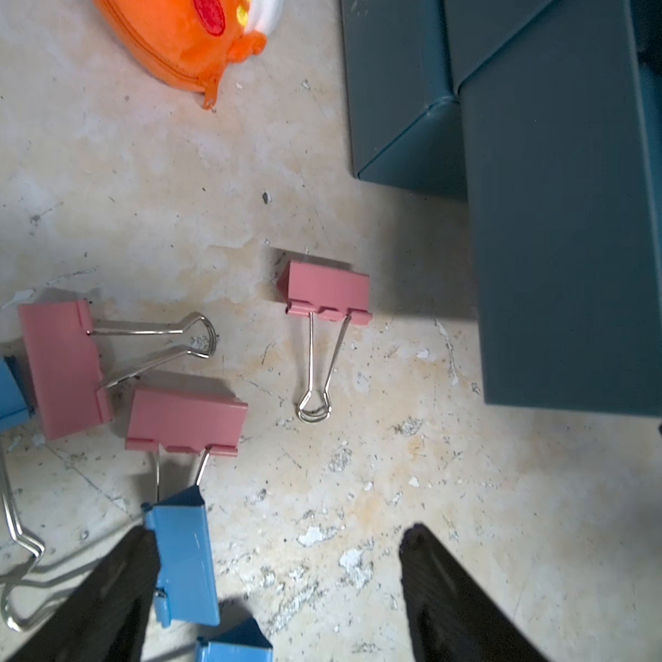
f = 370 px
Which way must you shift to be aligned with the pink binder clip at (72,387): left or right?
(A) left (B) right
(A) left
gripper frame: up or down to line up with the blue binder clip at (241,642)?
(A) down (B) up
(A) down
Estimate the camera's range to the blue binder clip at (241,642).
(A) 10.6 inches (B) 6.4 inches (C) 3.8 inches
(B) 6.4 inches
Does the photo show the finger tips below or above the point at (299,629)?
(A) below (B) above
(B) above
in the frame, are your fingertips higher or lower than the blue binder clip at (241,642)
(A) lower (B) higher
(B) higher
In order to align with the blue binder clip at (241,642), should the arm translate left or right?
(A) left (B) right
(A) left
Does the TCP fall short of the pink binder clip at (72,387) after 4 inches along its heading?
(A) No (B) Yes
(A) No
